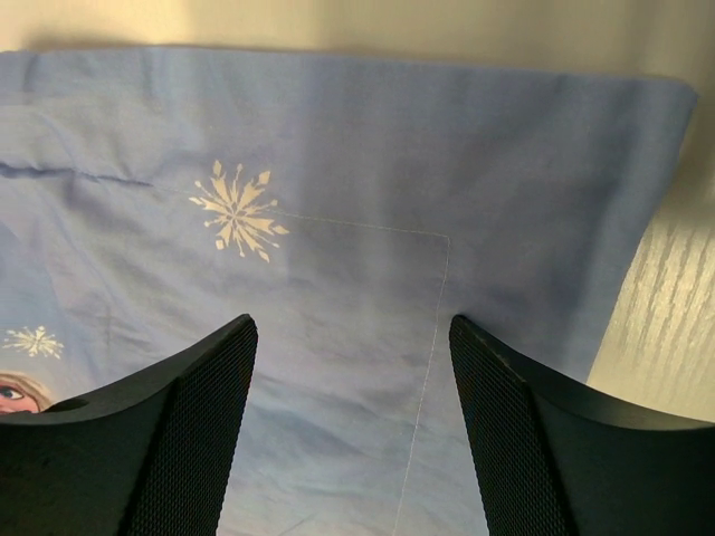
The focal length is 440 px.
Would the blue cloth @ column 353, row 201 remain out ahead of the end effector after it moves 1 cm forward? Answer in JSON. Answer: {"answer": true}
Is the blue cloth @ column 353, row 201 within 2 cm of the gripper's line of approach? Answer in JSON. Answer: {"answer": false}
